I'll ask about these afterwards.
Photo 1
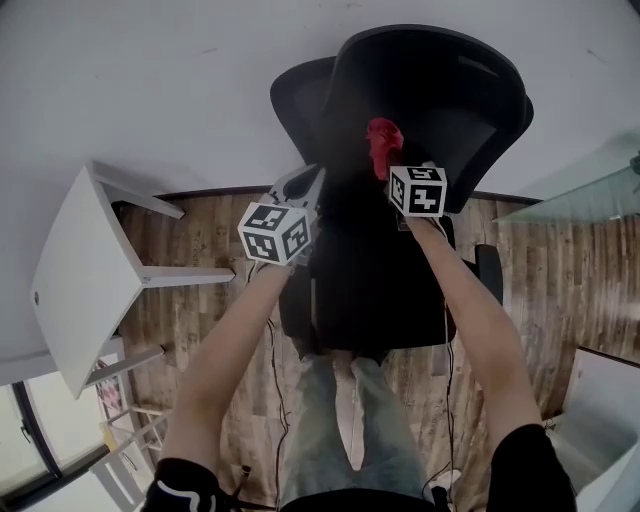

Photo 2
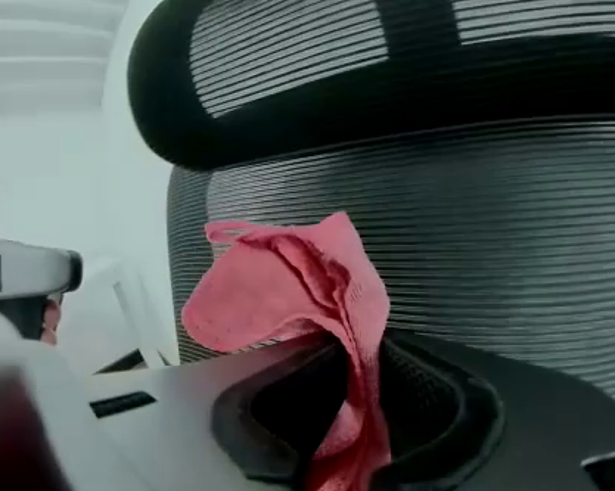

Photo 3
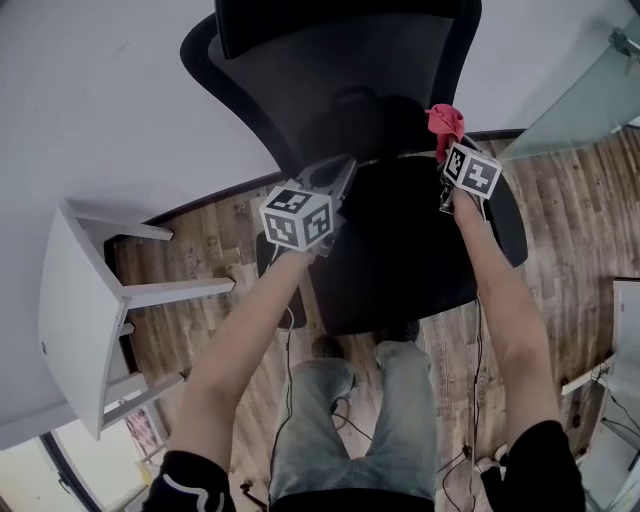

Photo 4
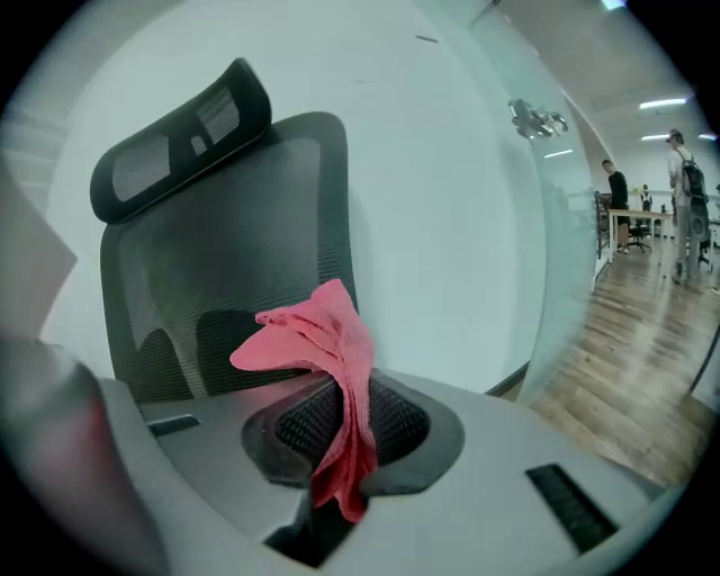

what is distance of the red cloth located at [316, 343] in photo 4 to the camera The red cloth located at [316, 343] in photo 4 sits about 10.0 centimeters away.
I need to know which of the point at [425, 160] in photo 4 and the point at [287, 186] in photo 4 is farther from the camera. The point at [425, 160] in photo 4 is further away.
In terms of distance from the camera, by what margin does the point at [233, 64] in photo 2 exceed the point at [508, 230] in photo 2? 3.6 centimeters, approximately.
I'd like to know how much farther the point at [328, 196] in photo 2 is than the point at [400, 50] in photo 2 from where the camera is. By about 6.3 centimeters.
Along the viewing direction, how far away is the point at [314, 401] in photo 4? It's about 7.1 centimeters away.
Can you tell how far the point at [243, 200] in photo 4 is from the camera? Estimated at 17.9 centimeters.
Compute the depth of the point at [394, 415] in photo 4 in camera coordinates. Its depth is about 7.0 centimeters.
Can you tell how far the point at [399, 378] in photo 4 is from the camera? The depth is 8.4 centimeters.
